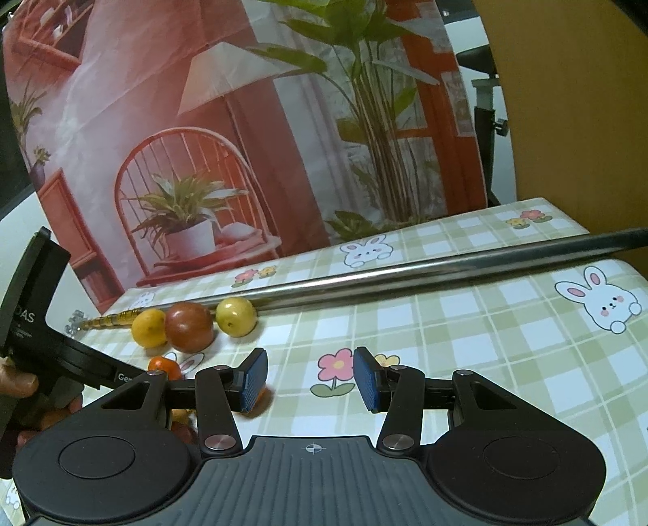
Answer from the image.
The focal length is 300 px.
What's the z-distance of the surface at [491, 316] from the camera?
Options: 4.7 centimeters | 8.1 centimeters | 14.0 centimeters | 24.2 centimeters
24.2 centimeters
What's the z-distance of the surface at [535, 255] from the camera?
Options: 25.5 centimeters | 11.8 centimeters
25.5 centimeters
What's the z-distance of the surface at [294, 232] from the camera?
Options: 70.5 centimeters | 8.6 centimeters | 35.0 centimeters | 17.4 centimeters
70.5 centimeters
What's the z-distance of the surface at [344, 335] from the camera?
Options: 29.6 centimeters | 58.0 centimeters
29.6 centimeters
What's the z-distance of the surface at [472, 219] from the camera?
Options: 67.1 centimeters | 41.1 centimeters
41.1 centimeters
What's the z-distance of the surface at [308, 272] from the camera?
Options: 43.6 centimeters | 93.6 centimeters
43.6 centimeters
